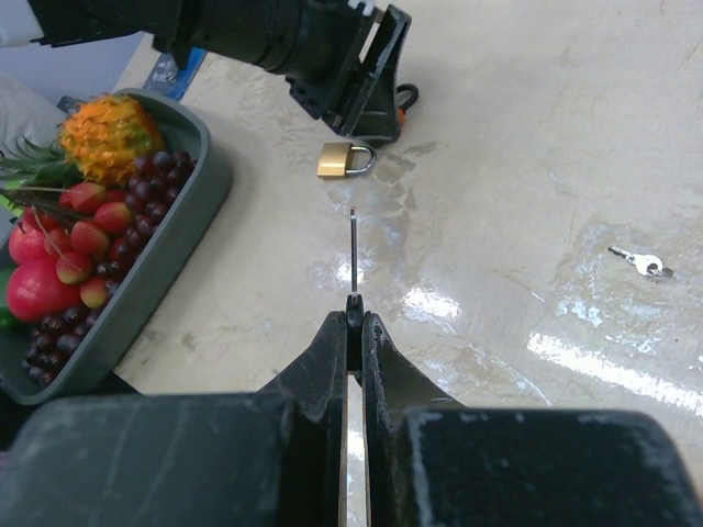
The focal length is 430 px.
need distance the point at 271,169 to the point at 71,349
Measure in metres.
distance from the point at 271,169 to the point at 71,349 is roughly 0.274 metres

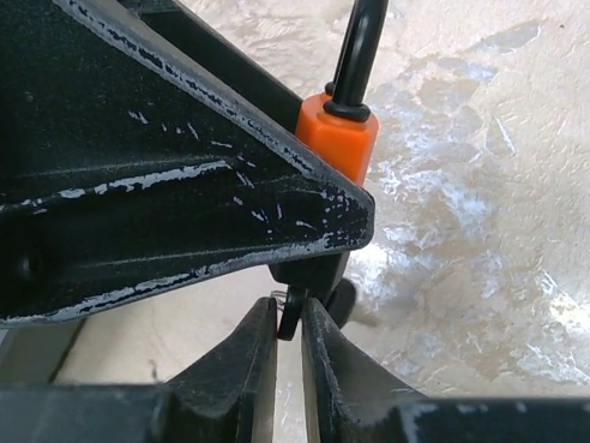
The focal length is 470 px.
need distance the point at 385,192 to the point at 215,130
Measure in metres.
distance from the point at 385,192 to the point at 215,130 is roughly 0.166 metres

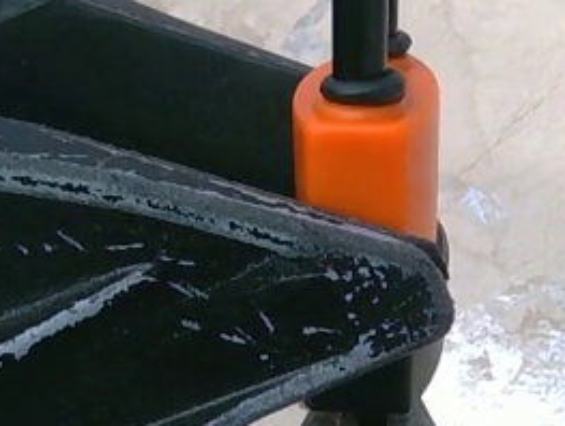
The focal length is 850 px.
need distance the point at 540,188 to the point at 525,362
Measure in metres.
distance from the point at 540,188 to the point at 525,362 is roughly 0.076 metres

